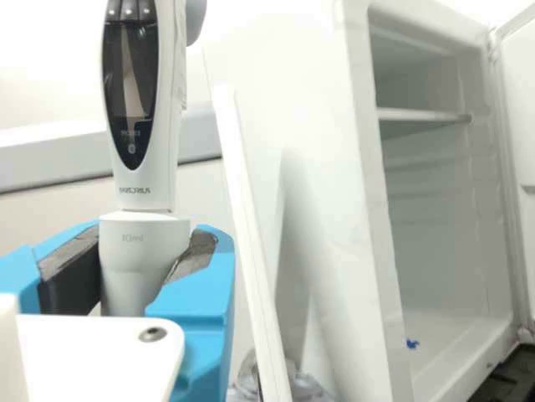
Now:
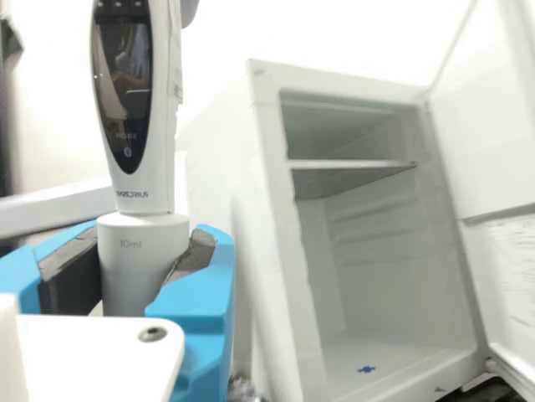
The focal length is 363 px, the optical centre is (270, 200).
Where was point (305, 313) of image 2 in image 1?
[395, 303]
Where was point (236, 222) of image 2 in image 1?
[288, 185]
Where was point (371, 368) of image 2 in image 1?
[414, 343]
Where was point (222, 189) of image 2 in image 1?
[265, 141]
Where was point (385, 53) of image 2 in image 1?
out of view
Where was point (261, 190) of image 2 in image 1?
[345, 147]
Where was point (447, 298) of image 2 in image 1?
[487, 267]
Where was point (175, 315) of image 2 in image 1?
on the gripper
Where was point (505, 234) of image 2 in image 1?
out of view
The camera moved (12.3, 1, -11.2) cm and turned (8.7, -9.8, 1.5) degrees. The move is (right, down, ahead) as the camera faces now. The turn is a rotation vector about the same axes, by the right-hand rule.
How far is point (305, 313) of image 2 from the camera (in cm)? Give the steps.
Same point in image 1: (395, 303)
Lens distortion: small
Corrected for the turn = (395, 303) rotated by (-8.7, 9.8, -1.5) degrees = (484, 373)
Shift in x = 484 - 305 = 179 px
Pixels from centre = 484 - 270 = 214 px
Depth = (focal length · move right - pixels from centre · move ahead) / shift = (363 · 12.3 - 214 · (-11.2)) / 179 = (4464.9 - (-2396.8)) / 179 = 6861.7 / 179 = 38.3 cm
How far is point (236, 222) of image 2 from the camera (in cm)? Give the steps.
Same point in image 1: (288, 185)
Lens distortion: small
Corrected for the turn = (288, 185) rotated by (-8.7, 9.8, -1.5) degrees = (352, 239)
Shift in x = 352 - 236 = 116 px
Pixels from centre = 352 - 270 = 82 px
Depth = (focal length · move right - pixels from centre · move ahead) / shift = (363 · 12.3 - 82 · (-11.2)) / 116 = (4464.9 - (-918.4)) / 116 = 5383.3 / 116 = 46.4 cm
